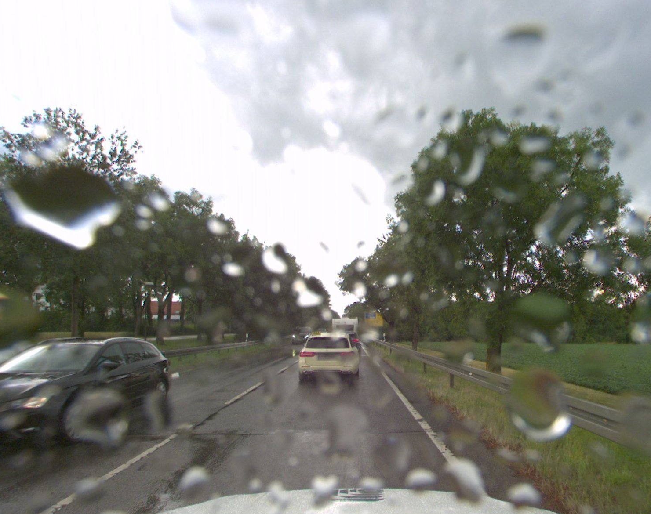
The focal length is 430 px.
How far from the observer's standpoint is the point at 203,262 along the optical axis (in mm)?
34663

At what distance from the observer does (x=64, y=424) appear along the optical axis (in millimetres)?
5979

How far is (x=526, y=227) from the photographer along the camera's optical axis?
13.9 meters

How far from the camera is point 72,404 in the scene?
607 cm

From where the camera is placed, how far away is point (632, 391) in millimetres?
16604

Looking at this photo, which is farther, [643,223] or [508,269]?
[508,269]

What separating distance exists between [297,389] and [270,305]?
37993 mm

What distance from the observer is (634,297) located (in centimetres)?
1509

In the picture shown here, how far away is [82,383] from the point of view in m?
6.36

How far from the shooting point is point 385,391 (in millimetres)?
10185

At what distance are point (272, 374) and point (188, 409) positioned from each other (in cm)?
662

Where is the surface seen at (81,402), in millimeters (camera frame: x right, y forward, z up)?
(-3606, 6174, -2120)

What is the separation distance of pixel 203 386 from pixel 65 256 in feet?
49.3

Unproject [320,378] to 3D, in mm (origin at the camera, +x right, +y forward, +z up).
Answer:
(-149, 11696, -3404)

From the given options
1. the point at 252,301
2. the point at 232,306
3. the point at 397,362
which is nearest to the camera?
the point at 397,362

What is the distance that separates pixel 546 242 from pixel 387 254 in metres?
19.9

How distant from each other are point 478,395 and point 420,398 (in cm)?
126

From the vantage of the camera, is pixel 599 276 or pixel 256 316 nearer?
pixel 599 276

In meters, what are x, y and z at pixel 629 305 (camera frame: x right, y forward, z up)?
(11.38, 15.42, -1.79)

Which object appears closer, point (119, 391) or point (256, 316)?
point (119, 391)

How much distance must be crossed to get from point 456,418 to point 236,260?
35.8 metres

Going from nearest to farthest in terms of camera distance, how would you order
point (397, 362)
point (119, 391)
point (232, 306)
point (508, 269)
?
1. point (119, 391)
2. point (508, 269)
3. point (397, 362)
4. point (232, 306)

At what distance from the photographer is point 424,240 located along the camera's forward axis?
13.9 meters
